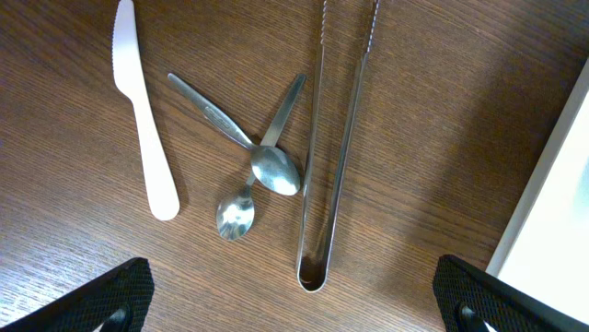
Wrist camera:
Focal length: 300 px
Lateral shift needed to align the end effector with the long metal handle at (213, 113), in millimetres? Left by 62 millimetres.
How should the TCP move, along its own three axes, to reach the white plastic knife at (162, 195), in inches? Left by 3.9 inches, down by 1.8 inches, forward by 4.8 inches.
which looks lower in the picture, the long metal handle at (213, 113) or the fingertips The fingertips.
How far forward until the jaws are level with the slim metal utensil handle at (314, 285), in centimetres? About 9.6 centimetres.
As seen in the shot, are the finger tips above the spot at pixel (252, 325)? Yes.
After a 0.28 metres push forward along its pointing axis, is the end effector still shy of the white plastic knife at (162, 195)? No.
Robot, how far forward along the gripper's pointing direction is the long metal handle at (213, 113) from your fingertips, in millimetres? About 153 millimetres.
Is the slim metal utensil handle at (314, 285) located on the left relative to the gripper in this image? No.
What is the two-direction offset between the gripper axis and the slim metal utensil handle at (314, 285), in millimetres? Right by 15 millimetres, down by 111 millimetres.
